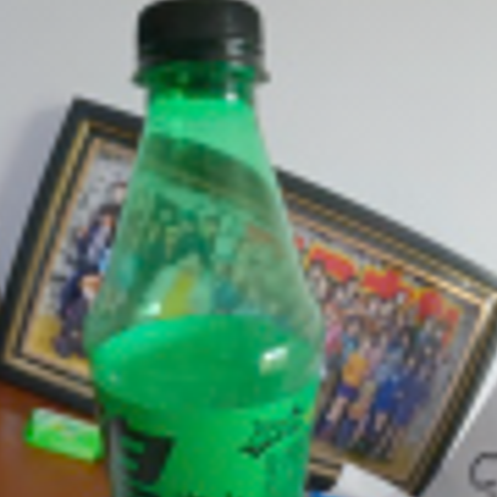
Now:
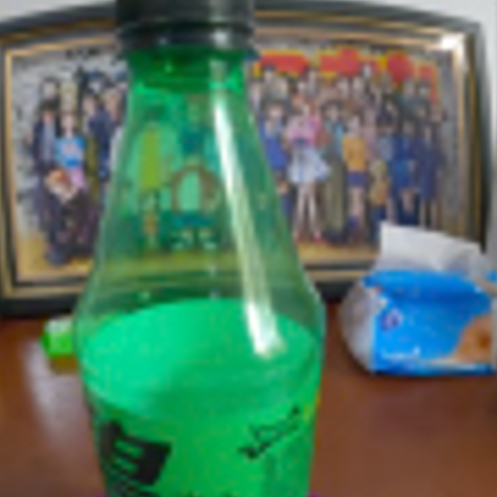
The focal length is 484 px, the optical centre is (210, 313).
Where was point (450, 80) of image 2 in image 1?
[468, 328]
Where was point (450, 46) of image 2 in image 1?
[481, 301]
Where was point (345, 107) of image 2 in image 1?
[365, 326]
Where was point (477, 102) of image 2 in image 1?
[480, 358]
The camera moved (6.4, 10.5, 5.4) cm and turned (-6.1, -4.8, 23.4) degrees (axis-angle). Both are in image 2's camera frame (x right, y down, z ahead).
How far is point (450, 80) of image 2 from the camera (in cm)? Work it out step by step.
Match in image 1: (468, 328)
Lens distortion: too large to triangulate
Estimated depth ~ 49.4 cm
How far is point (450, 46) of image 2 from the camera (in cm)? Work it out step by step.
Match in image 1: (481, 301)
Lens distortion: too large to triangulate
Estimated depth ~ 47.3 cm
